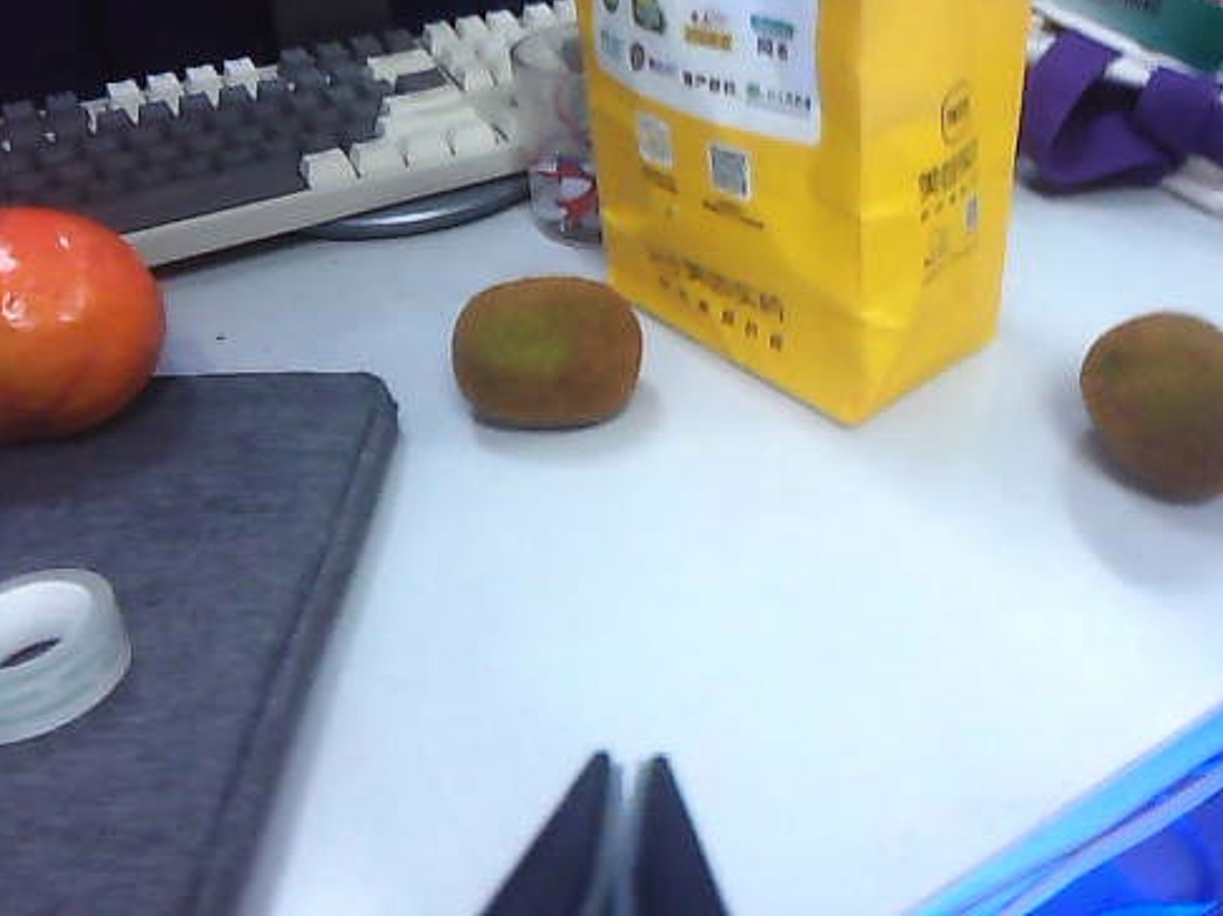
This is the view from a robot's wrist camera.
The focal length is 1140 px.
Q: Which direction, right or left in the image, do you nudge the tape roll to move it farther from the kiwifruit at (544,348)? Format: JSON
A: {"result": "left"}
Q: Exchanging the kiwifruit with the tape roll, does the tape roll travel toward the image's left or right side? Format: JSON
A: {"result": "right"}
